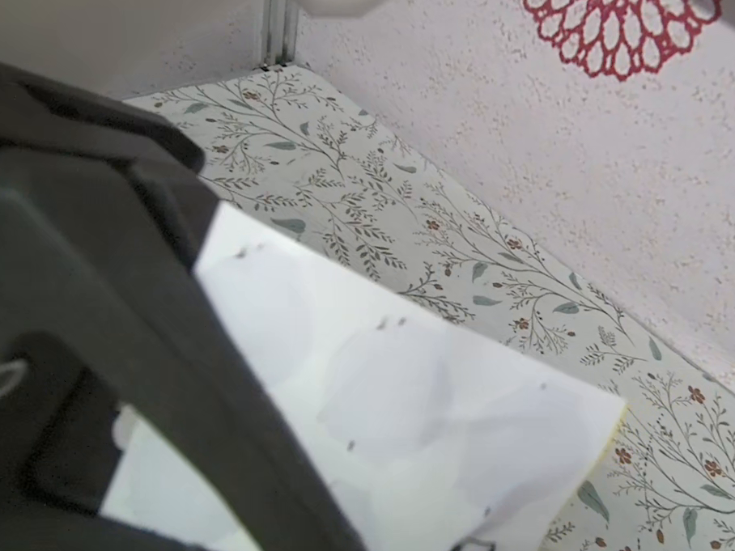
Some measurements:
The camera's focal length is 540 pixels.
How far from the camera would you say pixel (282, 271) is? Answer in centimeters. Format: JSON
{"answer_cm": 8.7}
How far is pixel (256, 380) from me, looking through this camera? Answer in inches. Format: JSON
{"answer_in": 3.5}
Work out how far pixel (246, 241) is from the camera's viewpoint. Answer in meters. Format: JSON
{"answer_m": 0.088}
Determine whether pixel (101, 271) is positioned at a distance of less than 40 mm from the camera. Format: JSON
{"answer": false}
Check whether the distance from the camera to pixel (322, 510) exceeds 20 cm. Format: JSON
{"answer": false}
